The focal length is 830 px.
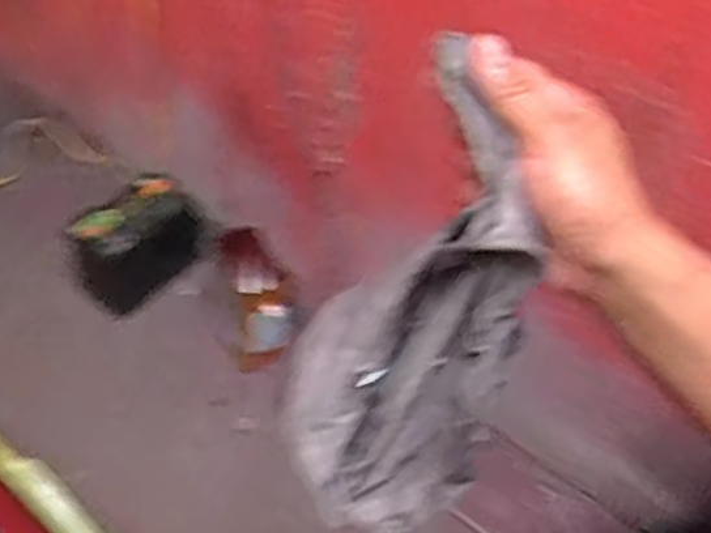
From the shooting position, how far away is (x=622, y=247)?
39.3cm

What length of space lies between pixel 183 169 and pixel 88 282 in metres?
0.367

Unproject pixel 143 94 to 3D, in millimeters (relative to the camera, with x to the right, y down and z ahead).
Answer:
(-425, -344, 1632)

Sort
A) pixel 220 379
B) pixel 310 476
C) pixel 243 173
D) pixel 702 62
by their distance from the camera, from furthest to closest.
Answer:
pixel 220 379
pixel 243 173
pixel 702 62
pixel 310 476

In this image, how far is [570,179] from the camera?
1.287 feet

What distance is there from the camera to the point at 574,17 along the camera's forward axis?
1.054 m

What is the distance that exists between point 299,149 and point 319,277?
0.289 meters

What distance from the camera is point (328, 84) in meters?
1.315

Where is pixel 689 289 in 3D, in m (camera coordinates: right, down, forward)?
(0.157, 0.011, 0.395)

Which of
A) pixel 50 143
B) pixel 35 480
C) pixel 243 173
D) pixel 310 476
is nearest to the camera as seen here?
pixel 310 476

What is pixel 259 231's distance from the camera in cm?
165.2

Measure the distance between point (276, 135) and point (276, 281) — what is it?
0.344 m

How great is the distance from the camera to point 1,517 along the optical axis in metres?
0.860

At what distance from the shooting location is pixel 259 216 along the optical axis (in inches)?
63.98

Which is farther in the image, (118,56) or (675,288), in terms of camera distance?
(118,56)

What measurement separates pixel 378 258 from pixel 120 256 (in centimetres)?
59.2

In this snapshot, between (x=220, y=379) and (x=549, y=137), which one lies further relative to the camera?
(x=220, y=379)

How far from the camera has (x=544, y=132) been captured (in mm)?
398

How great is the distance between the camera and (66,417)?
180.0 centimetres

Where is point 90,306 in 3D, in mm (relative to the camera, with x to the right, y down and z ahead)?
(-597, 90, 1849)

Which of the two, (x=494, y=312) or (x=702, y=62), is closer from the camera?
(x=494, y=312)

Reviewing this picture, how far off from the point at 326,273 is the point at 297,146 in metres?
0.281

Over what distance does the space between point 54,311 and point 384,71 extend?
1030 millimetres
